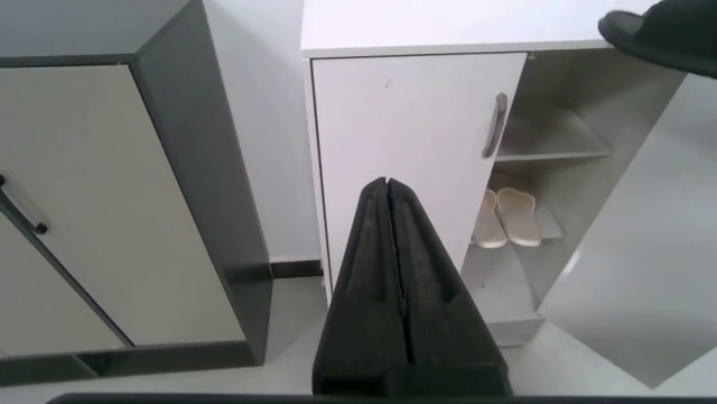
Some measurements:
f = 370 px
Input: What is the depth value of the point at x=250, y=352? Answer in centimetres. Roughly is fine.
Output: 78 cm
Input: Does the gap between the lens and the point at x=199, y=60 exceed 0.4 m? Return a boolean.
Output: True
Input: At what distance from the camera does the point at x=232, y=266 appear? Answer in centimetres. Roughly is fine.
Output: 65 cm
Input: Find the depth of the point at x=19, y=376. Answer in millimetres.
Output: 776 mm
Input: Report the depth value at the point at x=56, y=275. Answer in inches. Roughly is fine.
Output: 22 in
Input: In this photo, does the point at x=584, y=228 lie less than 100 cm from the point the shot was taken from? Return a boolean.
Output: True
